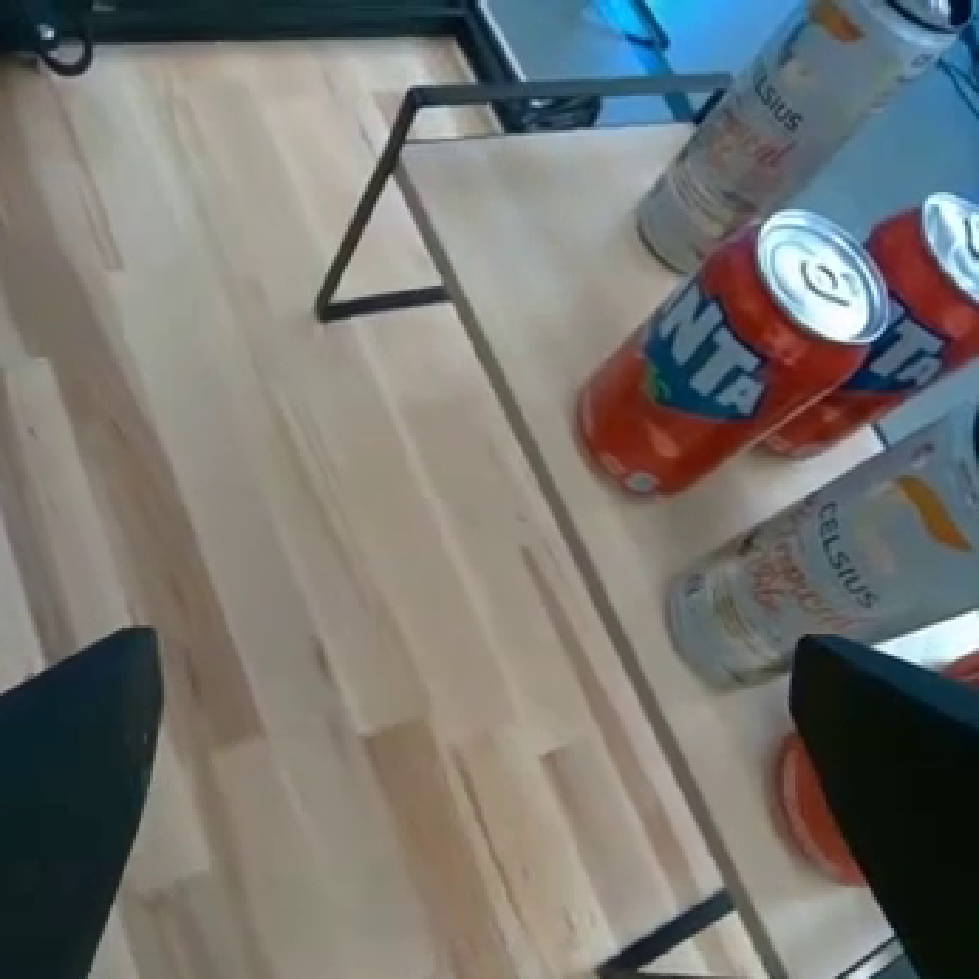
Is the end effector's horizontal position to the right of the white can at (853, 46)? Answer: No
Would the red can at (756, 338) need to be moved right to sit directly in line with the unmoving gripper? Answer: No
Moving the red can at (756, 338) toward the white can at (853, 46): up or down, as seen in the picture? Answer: up
